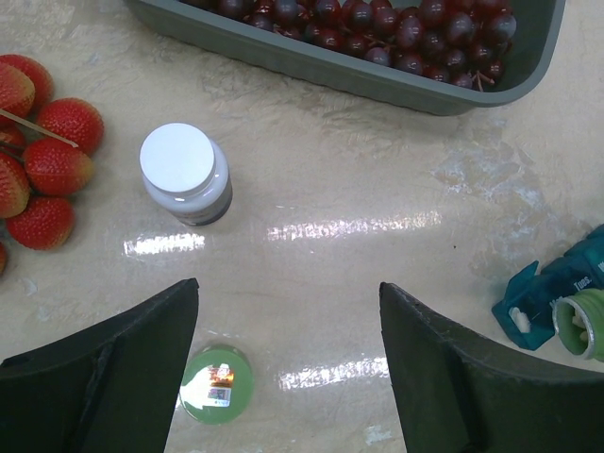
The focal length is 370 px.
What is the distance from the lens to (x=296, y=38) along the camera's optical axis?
0.283 metres

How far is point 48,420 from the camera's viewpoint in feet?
0.203

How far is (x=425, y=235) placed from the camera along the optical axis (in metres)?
0.302

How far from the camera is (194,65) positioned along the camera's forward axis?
0.965 feet

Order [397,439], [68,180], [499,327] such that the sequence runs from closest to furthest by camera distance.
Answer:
[68,180] < [397,439] < [499,327]

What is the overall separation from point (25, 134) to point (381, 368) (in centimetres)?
30.3

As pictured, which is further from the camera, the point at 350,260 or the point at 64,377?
the point at 350,260

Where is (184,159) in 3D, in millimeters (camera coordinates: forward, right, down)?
(195, -66, -37)

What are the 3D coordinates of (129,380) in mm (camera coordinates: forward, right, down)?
(90, -44, 37)

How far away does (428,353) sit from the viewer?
89 millimetres

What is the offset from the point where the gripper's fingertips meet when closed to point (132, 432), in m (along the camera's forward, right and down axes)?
(-0.057, -0.036, 0.027)

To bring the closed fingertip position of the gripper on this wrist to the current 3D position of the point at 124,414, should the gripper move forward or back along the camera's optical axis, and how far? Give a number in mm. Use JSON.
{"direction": "back", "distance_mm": 61}

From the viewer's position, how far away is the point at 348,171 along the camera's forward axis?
0.300 m

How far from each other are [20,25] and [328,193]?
0.883ft

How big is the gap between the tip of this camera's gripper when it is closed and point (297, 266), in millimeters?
135

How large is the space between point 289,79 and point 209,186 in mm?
142

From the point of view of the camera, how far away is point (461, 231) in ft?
1.008

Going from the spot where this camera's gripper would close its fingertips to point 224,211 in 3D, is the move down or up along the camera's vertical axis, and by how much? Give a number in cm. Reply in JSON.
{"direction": "up", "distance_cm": 3.7}

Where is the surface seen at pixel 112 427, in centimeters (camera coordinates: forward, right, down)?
(8.2, -4.4, 4.5)

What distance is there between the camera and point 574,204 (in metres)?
0.327

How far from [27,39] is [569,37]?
47.5 cm

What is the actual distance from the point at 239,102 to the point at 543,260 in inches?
11.41

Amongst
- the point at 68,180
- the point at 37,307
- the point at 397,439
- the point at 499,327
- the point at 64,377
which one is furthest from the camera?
the point at 499,327

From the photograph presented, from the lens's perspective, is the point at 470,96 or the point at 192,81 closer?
the point at 470,96

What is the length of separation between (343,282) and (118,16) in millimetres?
277

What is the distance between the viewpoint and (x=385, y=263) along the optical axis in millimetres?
294

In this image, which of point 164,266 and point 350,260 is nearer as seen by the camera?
point 164,266
